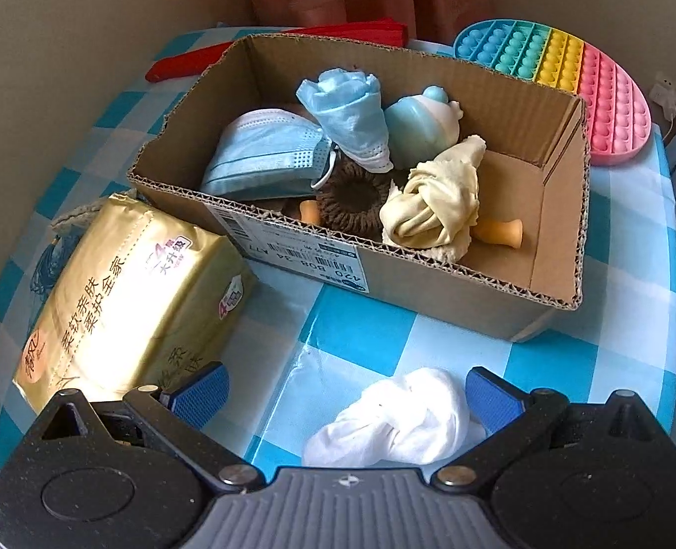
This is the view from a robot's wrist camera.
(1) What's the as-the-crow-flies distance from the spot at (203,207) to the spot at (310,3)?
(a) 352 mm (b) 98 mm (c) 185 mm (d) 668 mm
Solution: (a)
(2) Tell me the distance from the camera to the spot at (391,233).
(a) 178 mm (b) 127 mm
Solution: (a)
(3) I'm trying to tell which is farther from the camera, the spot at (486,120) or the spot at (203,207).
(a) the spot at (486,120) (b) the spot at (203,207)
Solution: (a)
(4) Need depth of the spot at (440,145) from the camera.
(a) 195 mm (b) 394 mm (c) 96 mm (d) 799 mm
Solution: (a)
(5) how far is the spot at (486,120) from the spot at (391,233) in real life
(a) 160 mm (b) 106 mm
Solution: (b)
